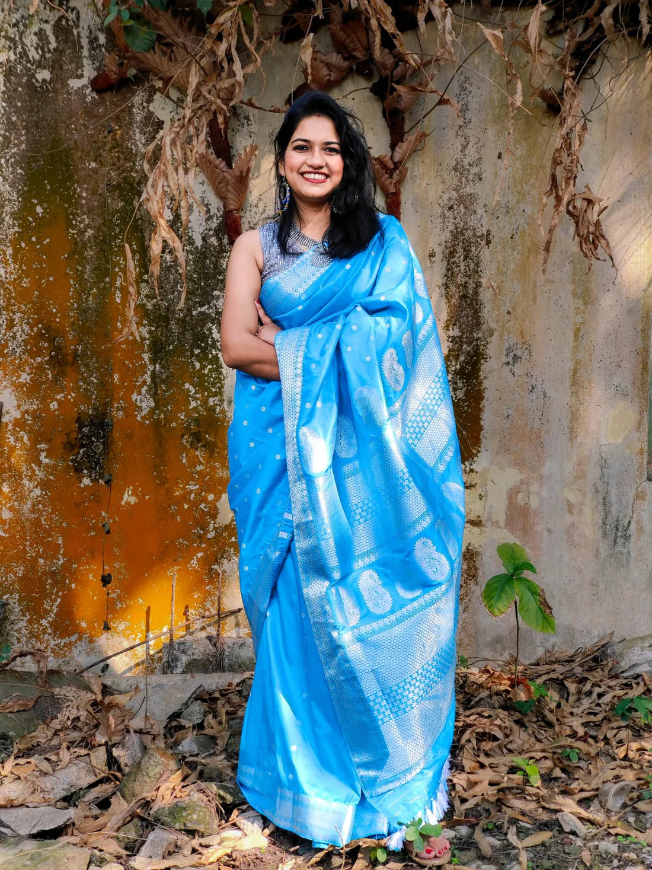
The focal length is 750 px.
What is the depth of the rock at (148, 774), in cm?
216.4
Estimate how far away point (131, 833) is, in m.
1.958
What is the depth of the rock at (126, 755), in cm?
231.4
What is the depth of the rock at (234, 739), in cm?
247.9
